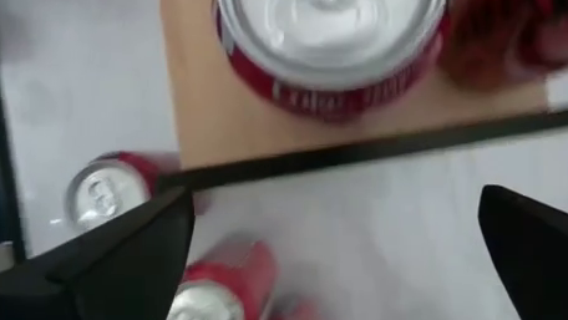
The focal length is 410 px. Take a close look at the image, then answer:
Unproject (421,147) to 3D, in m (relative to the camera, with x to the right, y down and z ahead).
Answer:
(0.062, -0.006, 0.182)

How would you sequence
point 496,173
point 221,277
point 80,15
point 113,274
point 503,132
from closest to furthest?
point 113,274
point 503,132
point 221,277
point 496,173
point 80,15

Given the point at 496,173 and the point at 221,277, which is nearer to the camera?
the point at 221,277

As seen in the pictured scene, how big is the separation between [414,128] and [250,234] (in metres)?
0.215

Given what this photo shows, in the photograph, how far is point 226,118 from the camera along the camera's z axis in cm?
21.7

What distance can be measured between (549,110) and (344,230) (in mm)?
214

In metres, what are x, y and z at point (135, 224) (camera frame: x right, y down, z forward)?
(-0.030, 0.013, 0.084)

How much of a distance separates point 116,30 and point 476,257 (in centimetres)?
38.4

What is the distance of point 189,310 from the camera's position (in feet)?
0.815

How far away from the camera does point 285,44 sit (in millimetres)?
99

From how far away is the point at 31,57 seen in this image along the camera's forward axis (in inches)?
15.57

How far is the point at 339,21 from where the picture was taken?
0.097 m

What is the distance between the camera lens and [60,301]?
0.199ft

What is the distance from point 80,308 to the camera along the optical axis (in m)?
0.065

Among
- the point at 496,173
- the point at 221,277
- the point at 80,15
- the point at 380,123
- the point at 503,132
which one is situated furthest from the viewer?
the point at 80,15

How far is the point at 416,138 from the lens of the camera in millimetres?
182

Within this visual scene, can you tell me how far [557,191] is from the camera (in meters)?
0.338

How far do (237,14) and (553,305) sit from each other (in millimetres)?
95

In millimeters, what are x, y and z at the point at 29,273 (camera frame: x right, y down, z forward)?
(-40, 18, 66)

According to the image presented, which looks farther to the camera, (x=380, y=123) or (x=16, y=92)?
(x=16, y=92)

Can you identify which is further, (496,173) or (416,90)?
(496,173)

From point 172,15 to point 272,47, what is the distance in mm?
143

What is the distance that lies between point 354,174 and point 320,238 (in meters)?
0.063
